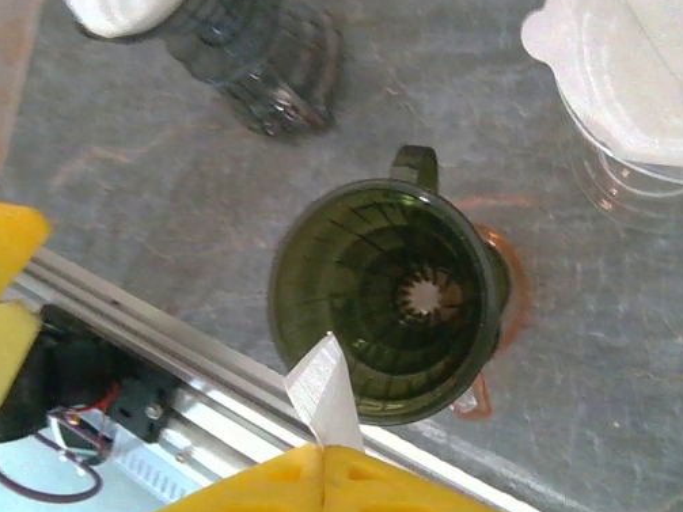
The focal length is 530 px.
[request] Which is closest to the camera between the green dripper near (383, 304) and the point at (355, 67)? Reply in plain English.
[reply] It's the green dripper near (383, 304).
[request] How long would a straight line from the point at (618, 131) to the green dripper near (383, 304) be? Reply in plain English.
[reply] Around 16cm.
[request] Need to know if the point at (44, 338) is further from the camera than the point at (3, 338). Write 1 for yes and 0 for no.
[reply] 1
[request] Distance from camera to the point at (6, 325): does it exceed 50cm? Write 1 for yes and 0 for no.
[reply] 0
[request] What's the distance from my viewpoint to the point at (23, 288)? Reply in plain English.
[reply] Estimated at 59cm.
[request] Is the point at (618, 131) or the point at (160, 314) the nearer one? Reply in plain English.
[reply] The point at (618, 131) is closest.
